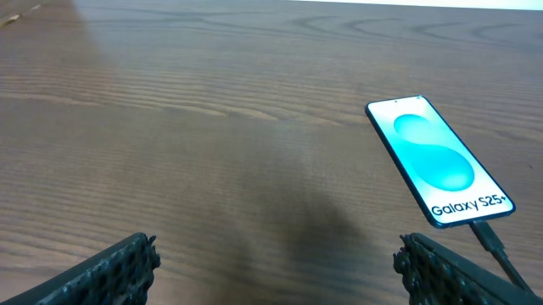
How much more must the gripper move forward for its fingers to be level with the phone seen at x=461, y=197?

roughly 4.9in

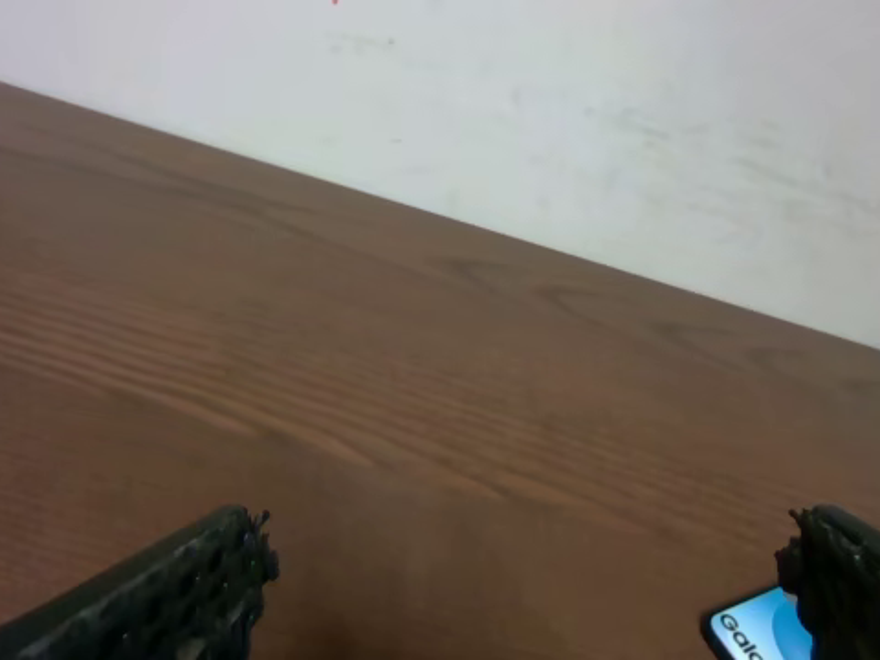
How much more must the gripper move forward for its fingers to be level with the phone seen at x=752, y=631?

roughly 4.9in

